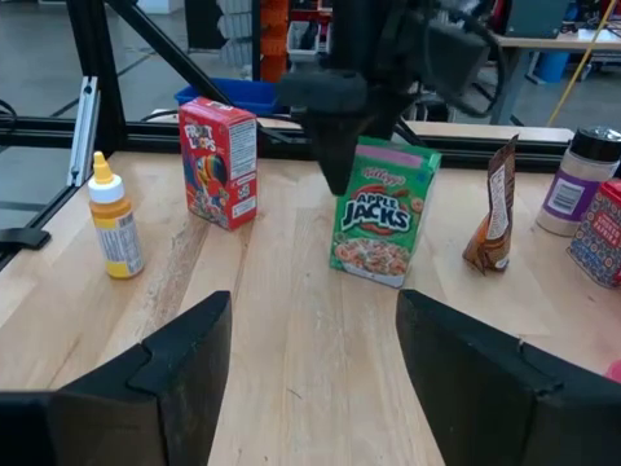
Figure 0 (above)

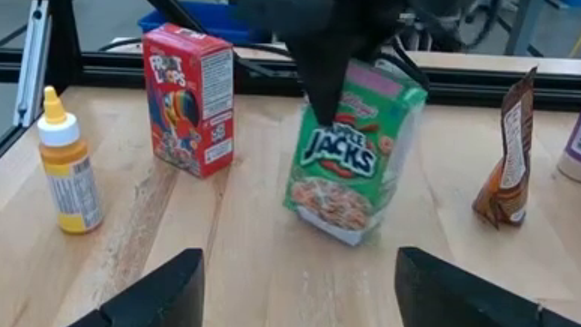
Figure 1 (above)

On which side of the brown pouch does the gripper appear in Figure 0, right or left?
left
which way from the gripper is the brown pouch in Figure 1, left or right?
right
